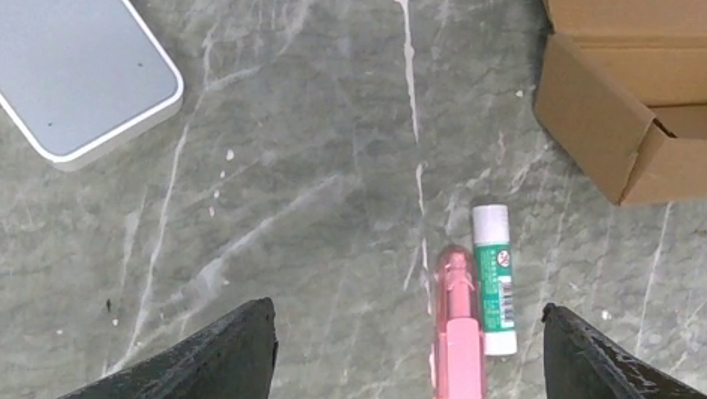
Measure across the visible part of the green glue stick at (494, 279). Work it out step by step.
True span: about 8.1 cm
Edge pixels: (489, 206), (500, 354)
Span in pixels = sqrt((500 - 489)^2 + (354 - 206)^2) = 148 px
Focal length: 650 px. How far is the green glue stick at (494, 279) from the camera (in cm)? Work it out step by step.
Distance from the camera = focal length * true span / span in pixels = 650 * 8.1 / 148 = 35.6 cm
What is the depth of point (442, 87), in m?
0.372
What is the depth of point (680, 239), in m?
0.427
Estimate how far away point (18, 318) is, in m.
0.283
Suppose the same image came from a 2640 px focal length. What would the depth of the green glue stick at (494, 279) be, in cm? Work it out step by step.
Distance from the camera = focal length * true span / span in pixels = 2640 * 8.1 / 148 = 144.5 cm
